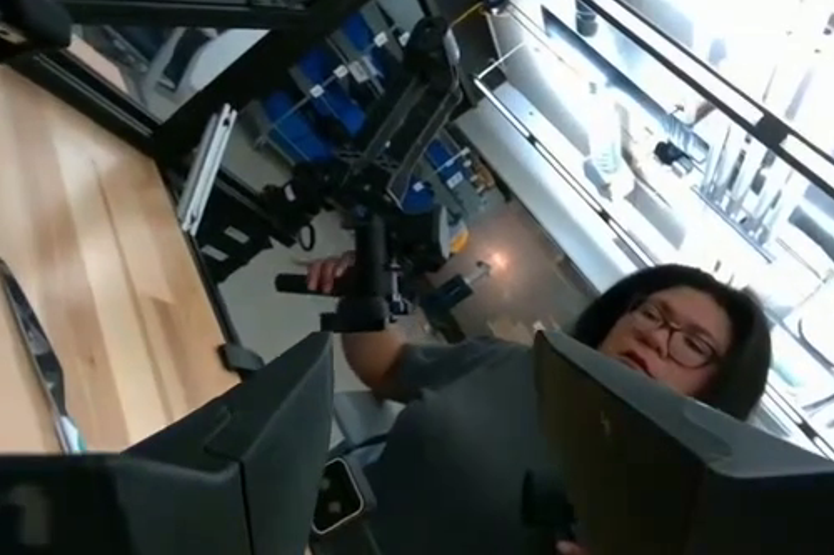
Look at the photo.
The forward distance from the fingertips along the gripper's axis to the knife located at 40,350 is 16.5 cm.
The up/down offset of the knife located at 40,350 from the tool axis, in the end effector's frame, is 9.2 cm down.
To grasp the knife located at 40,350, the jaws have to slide left.
